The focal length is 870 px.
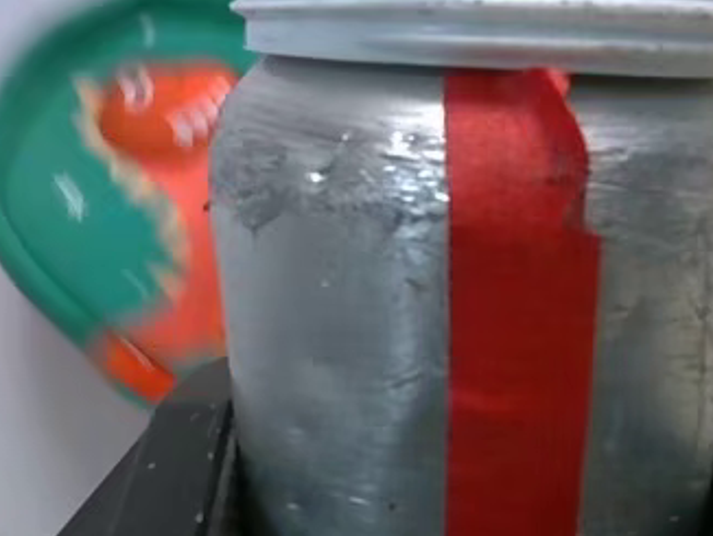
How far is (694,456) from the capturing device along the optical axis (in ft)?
0.21

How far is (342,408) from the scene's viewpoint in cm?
6.2

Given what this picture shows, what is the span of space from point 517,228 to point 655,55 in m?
0.02

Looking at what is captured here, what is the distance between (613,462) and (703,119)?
1.02 inches

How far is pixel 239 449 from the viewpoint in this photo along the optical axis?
7.3 centimetres

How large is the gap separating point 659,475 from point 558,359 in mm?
14

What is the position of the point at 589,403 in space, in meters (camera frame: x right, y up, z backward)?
(0.016, -0.010, -0.060)

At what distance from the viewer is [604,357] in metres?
0.06

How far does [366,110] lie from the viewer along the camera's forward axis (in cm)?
6.1

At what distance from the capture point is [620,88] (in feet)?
0.20

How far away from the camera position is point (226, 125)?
0.230ft

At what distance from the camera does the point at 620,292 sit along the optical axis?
0.06 meters

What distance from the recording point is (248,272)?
6.7 cm

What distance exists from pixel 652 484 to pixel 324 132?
0.04 m

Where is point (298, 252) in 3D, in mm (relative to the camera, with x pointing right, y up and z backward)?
(-4, 1, -62)

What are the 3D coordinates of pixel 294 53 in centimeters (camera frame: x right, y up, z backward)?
(-0.5, 1.6, -6.6)

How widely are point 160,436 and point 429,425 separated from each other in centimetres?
2.6
